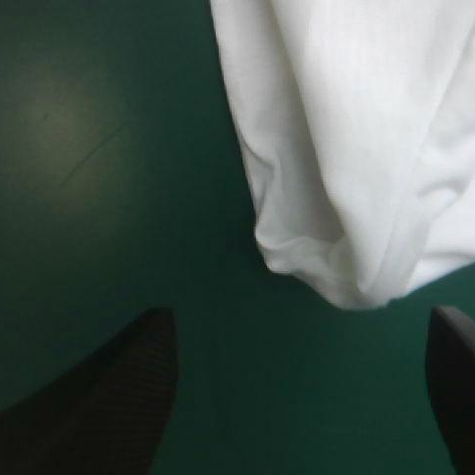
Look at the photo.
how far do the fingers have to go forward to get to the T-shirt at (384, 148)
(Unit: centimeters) Around 2.3 cm
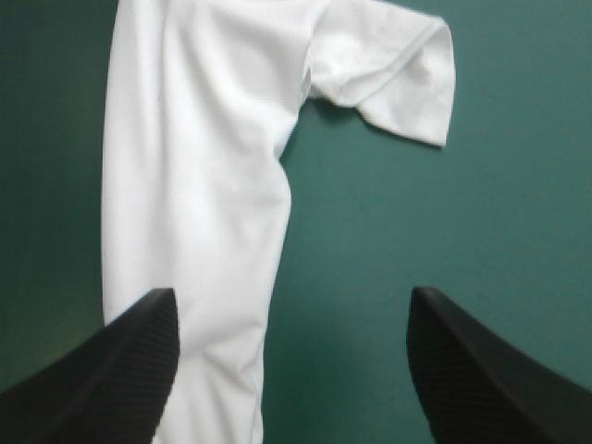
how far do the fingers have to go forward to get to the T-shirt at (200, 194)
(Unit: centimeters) Around 16.3 cm
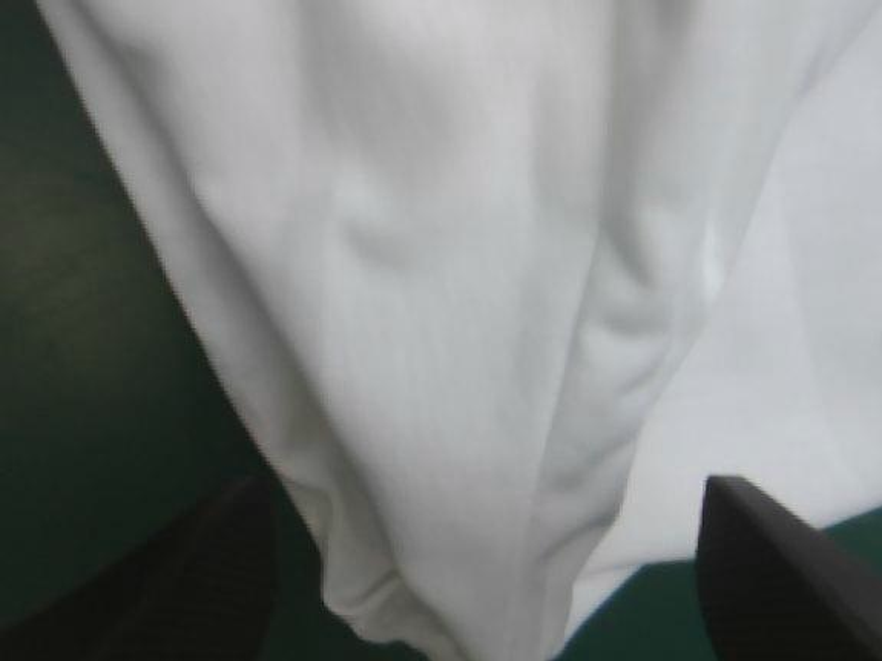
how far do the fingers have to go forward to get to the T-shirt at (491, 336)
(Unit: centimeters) Around 1.9 cm
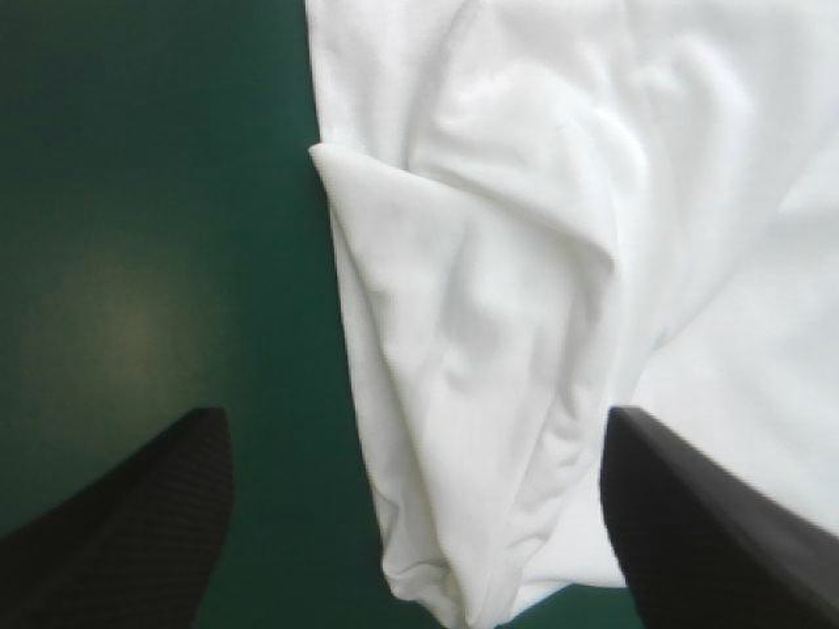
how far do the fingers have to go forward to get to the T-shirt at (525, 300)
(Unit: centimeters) Around 13.2 cm
